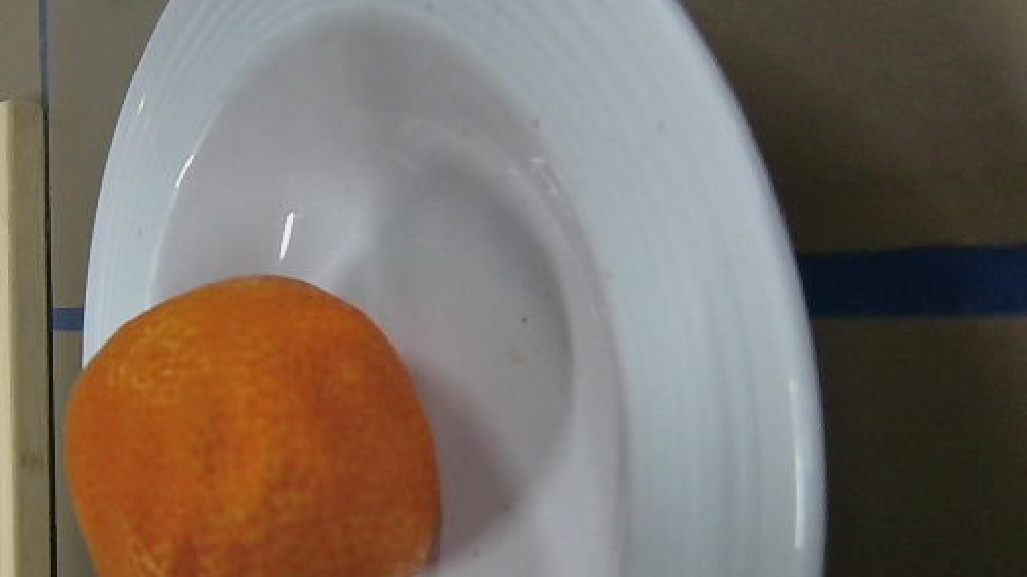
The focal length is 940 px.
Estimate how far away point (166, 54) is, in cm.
23.4
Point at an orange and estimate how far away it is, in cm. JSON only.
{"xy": [255, 474], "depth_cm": 16.1}
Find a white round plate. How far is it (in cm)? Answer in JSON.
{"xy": [422, 96], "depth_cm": 18.1}
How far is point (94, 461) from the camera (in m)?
0.17
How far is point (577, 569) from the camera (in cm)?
16.7
